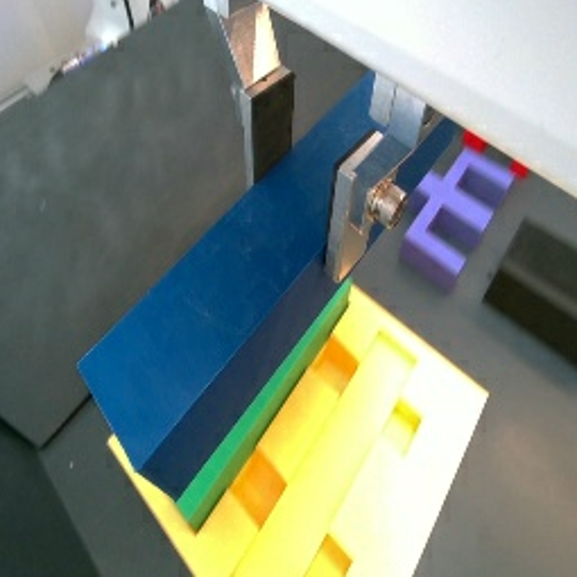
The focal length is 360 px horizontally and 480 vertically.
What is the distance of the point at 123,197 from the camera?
14.91 inches

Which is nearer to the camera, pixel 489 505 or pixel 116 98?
pixel 489 505

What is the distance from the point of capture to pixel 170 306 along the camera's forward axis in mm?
138

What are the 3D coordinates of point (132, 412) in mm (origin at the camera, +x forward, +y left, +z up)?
(119, 53, -32)

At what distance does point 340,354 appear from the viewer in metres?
0.338

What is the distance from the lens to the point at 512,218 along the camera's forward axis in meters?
0.463

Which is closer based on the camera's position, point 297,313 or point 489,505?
point 297,313

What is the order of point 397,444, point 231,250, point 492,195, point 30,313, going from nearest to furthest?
point 231,250, point 397,444, point 30,313, point 492,195

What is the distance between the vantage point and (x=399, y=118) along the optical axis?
11.7cm

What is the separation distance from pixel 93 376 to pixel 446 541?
0.304 meters

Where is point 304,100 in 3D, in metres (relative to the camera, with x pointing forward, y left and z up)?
(0.514, -0.023, 0.205)

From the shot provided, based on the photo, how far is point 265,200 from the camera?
0.163 meters

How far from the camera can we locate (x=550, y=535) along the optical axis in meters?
0.303

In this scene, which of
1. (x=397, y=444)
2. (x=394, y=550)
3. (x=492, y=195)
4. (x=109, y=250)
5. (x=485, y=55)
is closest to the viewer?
(x=485, y=55)

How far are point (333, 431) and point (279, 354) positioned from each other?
0.157 metres

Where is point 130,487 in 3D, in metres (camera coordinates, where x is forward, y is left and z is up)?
(0.326, 0.149, -0.140)

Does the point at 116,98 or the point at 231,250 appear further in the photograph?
the point at 116,98

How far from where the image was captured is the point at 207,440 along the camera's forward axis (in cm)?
14.0

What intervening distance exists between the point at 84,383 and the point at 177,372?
0.295 m

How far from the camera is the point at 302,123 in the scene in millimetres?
514

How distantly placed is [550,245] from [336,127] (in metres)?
0.349

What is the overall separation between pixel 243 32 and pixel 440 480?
10.52 inches

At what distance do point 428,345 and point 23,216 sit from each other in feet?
1.378
